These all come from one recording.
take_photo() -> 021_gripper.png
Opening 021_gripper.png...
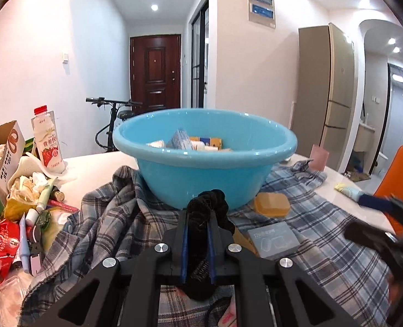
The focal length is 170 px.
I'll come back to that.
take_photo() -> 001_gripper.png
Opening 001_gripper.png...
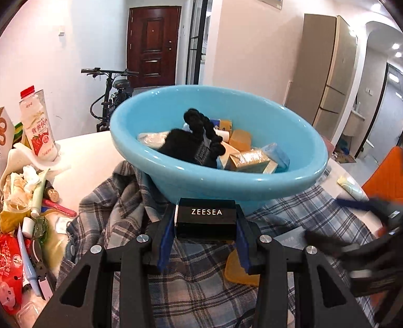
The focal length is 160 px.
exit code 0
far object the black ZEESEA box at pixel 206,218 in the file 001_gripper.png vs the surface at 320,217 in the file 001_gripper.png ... The surface at 320,217 in the file 001_gripper.png
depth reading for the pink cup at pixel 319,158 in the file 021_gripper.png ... 37.8 cm
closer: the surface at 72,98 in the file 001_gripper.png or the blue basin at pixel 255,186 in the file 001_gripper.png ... The blue basin at pixel 255,186 in the file 001_gripper.png
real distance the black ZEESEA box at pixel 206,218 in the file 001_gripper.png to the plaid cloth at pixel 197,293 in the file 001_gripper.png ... 10.4 cm
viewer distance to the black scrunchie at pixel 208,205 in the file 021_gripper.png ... 11.5 cm
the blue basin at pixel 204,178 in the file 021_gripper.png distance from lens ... 18.3 cm
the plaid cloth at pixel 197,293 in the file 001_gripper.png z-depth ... 12.8 cm
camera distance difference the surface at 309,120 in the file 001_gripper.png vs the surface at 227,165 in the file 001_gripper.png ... 117.0 cm
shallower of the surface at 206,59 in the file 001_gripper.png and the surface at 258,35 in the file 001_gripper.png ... The surface at 258,35 in the file 001_gripper.png
